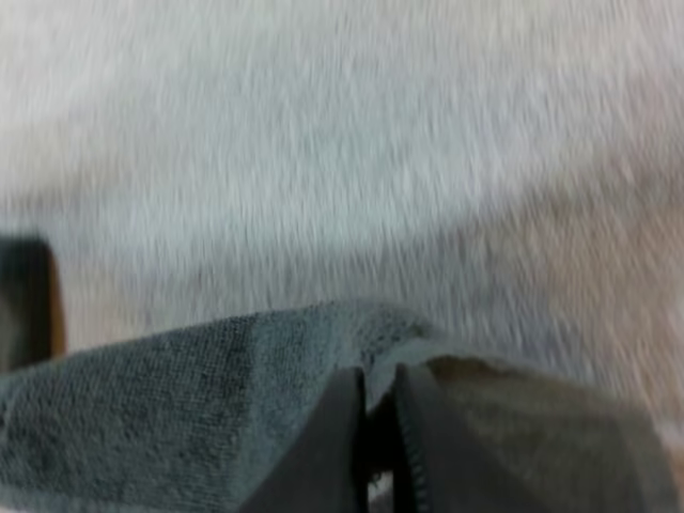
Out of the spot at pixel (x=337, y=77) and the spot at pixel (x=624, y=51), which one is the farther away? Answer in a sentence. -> The spot at pixel (x=337, y=77) is the more distant one.
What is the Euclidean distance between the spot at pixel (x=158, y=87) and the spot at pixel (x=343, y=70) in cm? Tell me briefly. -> approx 12.8 centimetres
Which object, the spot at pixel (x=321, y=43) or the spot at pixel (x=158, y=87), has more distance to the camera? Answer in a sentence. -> I'd go with the spot at pixel (x=158, y=87).
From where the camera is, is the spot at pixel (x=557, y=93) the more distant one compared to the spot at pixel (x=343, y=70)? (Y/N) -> N
